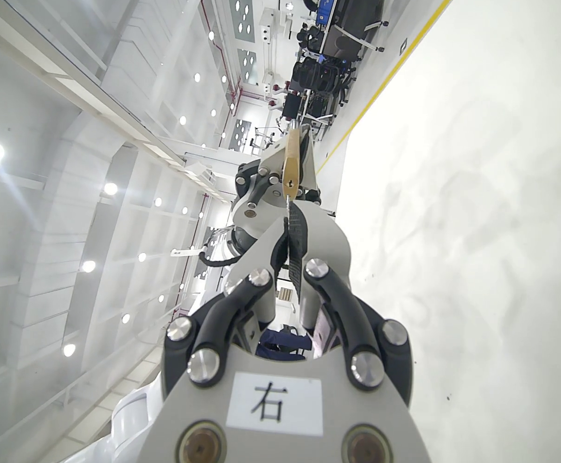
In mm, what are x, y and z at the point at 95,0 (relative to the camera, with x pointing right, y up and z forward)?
(-2540, 3129, 2450)

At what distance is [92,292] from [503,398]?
502.3cm

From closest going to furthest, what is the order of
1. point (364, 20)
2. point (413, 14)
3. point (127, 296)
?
point (413, 14) → point (364, 20) → point (127, 296)

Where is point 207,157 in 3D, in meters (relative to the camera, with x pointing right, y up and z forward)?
(-1.651, 1.735, 5.073)

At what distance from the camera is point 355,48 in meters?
3.189

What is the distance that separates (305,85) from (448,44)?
4521mm

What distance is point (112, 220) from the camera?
12.559ft

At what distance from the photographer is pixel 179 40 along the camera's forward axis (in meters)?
3.776

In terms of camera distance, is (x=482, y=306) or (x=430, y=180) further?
(x=430, y=180)

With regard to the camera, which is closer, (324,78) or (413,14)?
(413,14)

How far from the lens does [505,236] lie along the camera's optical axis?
147mm

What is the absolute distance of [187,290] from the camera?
6152 mm

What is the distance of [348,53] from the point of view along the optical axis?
3.316 meters

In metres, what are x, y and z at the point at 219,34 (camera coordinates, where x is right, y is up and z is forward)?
(-1.501, 4.967, 5.063)

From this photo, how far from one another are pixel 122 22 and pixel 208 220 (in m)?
4.625

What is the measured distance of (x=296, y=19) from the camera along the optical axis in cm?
341.7

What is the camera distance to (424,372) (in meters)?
0.200

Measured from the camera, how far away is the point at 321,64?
3713mm

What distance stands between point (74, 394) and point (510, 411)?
18.792 feet

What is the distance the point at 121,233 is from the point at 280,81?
17.351ft

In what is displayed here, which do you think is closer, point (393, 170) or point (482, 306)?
point (482, 306)

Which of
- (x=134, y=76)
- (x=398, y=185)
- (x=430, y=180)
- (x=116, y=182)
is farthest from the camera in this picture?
(x=116, y=182)

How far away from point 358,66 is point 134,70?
3637 mm
